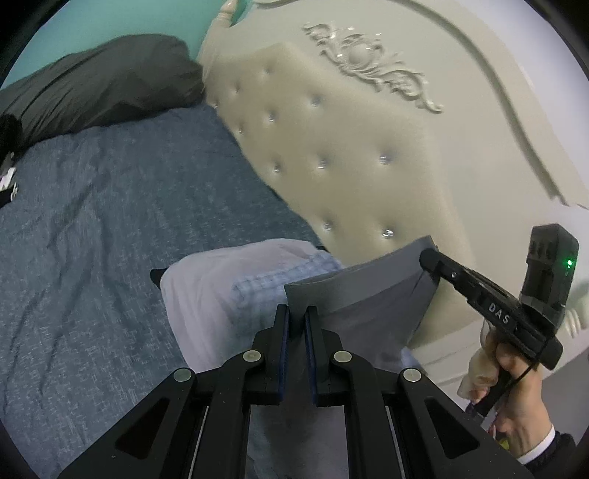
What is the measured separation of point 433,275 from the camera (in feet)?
0.636

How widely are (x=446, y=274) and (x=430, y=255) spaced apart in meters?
0.025

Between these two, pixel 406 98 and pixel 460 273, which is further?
pixel 406 98

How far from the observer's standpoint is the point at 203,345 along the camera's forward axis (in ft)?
0.711

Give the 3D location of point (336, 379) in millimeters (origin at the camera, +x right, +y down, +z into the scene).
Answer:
(14, 45, 68)

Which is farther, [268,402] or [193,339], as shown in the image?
[193,339]

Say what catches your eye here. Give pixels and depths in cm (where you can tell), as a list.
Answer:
- blue bedsheet [110, 221]: 32.6 cm
- cream tufted headboard [350, 166]: 41.0 cm
- grey garment [372, 295]

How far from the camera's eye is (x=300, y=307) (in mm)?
118

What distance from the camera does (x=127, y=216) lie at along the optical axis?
0.351 m

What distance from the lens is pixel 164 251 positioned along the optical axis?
1.164ft

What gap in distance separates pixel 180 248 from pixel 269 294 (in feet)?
0.717

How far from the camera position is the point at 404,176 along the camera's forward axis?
34.8cm

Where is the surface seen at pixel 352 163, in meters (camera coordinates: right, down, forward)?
(0.110, -0.165, 0.406)

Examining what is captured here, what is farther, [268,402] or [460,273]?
[460,273]

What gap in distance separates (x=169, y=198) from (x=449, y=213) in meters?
0.538

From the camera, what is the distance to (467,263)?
1.031 feet

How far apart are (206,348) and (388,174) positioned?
0.387m

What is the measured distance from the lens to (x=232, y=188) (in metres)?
0.507
